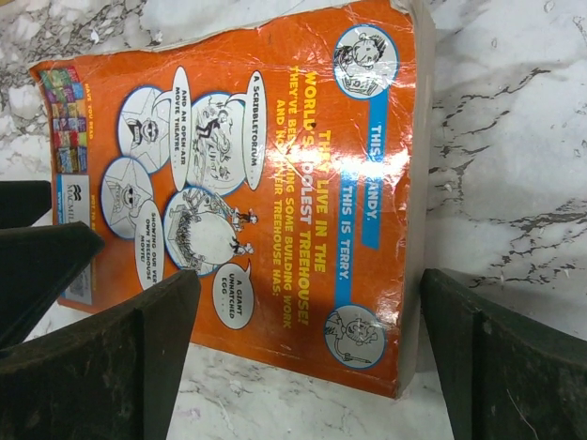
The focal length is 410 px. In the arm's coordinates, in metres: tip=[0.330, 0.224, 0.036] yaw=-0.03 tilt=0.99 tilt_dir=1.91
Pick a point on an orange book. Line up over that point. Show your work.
Orange book: pixel (241, 138)
Where the gripper would land: (307, 278)
Error right in the image ~ -0.025 m
Error up in the image ~ 0.053 m
Image right, in the arm's axes = (cos(yaw), sin(yaw)) = (cos(-0.03), sin(-0.03)) = (1.000, -0.030)
Image up, in the arm's axes = (-sin(yaw), cos(yaw)) = (0.030, 1.000)
Move = error right * image right + error up * image up = -0.025 * (1.000, -0.030) + 0.053 * (0.030, 1.000) = (-0.023, 0.054) m
Target = tip + move = (0.330, 0.224) + (-0.023, 0.054) = (0.307, 0.278) m
Length of the move = sqrt((-0.023)**2 + 0.054**2) = 0.059 m
Lined up to begin with (within 0.02 m)? 0.059 >= 0.02, so no
